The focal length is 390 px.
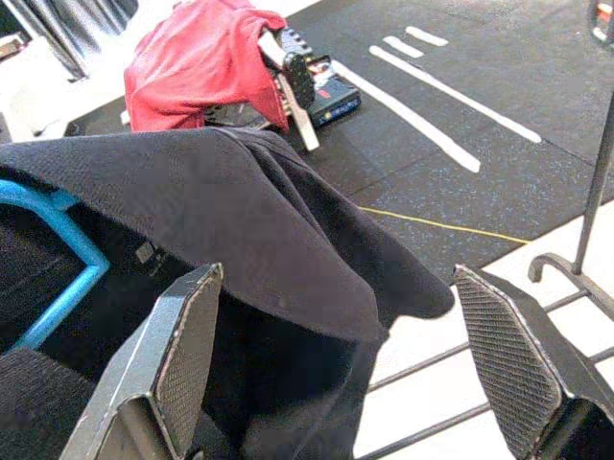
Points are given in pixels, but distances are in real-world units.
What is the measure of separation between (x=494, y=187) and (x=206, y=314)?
3.562ft

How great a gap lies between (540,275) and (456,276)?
882 millimetres

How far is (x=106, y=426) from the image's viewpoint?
0.197 ft

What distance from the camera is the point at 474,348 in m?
0.101

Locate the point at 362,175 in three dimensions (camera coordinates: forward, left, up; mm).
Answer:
(1232, -174, 156)

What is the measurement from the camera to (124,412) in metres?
0.063

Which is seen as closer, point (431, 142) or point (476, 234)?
point (476, 234)

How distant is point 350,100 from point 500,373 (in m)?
1.452

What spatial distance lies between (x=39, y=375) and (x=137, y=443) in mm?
48

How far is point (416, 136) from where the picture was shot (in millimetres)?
1269

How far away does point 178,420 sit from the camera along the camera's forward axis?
0.075 meters

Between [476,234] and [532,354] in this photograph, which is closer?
[532,354]

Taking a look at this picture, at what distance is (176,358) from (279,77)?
43.92 inches

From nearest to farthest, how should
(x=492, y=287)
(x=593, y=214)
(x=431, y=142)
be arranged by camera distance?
(x=492, y=287) → (x=593, y=214) → (x=431, y=142)

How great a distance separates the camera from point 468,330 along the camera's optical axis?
10.4cm

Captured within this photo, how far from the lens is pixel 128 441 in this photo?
64 mm

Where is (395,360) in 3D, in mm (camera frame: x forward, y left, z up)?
(816, -186, -284)

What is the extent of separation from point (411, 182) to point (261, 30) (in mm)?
595

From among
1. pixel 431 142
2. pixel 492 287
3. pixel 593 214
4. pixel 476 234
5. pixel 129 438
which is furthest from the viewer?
pixel 431 142

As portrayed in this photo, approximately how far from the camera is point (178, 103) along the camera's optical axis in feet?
3.411

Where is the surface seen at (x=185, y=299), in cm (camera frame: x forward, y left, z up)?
(8.4, 2.6, -1.6)

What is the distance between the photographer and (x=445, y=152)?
117.7cm

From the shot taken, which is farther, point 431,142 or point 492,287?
point 431,142
